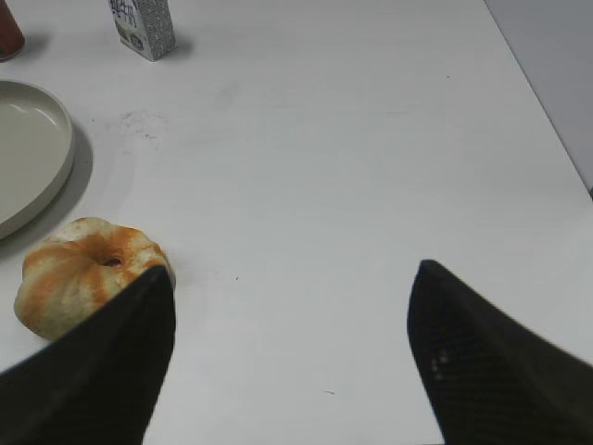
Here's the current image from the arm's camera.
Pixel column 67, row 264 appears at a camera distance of 33 centimetres.
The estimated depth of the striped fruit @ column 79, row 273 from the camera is 33 centimetres.
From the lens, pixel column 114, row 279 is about 33 centimetres away.
